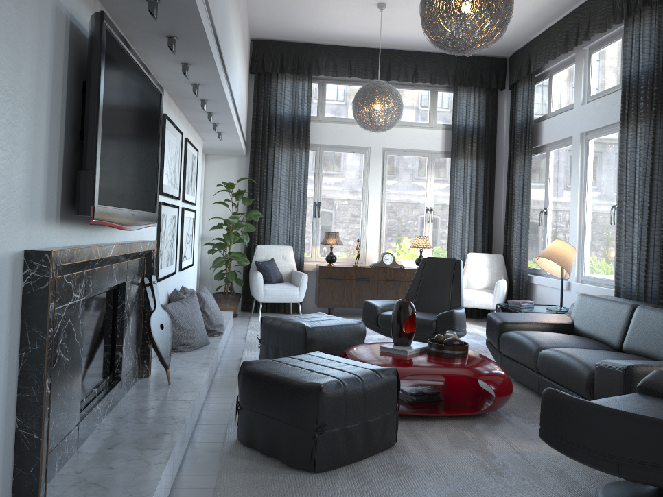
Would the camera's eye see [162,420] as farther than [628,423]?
Yes

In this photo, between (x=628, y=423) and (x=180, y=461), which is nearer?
(x=628, y=423)

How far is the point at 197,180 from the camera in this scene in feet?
19.3

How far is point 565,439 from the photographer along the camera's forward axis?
223cm

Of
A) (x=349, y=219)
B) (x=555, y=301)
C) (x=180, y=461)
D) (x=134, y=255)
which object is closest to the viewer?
(x=180, y=461)

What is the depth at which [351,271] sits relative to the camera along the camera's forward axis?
23.2 ft

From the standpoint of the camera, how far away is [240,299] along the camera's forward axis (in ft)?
24.4

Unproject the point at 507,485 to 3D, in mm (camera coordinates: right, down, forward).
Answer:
(713, 960, 2504)

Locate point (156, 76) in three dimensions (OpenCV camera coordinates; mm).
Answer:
(-1037, -1023, 3574)

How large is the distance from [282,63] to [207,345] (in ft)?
13.4

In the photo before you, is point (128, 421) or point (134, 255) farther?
point (134, 255)

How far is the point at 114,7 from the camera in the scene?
244 cm

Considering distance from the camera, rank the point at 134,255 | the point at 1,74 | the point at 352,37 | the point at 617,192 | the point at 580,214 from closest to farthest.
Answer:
the point at 1,74, the point at 134,255, the point at 617,192, the point at 580,214, the point at 352,37

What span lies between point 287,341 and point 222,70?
1.84m

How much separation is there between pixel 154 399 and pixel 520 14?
17.1 ft

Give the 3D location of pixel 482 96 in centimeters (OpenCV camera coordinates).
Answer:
(190, -191, 756)

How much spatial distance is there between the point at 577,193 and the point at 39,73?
5.31 m

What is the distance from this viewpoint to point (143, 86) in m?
2.72

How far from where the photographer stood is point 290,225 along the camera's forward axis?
7.30 metres

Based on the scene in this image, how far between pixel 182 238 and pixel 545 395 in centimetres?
336

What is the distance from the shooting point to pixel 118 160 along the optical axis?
236 cm

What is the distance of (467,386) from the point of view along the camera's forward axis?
3983 mm

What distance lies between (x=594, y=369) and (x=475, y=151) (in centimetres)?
470
